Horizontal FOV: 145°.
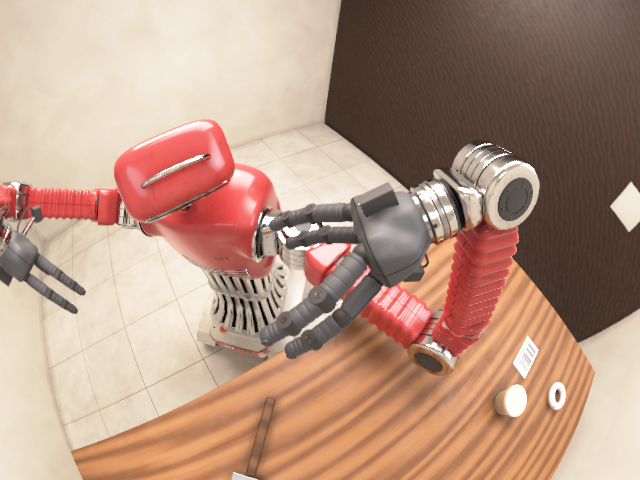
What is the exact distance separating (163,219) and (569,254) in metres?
1.973

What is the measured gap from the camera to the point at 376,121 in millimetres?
1984

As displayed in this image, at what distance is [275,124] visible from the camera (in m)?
2.285

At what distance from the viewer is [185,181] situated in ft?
1.022

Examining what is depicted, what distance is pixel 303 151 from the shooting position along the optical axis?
223.6cm

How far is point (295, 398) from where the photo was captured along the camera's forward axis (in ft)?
1.459

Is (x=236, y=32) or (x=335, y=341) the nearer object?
(x=335, y=341)

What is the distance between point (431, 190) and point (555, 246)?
5.477ft

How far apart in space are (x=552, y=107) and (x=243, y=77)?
2164mm

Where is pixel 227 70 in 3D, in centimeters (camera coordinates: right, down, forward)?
(-72.2, -132.3, 158.0)

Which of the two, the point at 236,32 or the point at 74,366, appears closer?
the point at 74,366

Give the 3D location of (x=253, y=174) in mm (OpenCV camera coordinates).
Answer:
(-138, -136, 501)

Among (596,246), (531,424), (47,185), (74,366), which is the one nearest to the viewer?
(531,424)

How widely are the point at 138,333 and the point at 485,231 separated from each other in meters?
1.634

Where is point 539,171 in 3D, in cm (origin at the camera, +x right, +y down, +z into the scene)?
(128.7, -40.2, 105.5)

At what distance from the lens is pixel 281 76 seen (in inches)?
74.94

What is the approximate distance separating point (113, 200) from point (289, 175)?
1609 mm

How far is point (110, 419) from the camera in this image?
80.5cm

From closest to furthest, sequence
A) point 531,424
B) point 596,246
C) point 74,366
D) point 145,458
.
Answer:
point 145,458 < point 531,424 < point 596,246 < point 74,366

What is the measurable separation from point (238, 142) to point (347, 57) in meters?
1.278

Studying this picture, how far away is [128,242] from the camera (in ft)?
4.855

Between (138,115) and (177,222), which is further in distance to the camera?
(138,115)

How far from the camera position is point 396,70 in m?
1.549
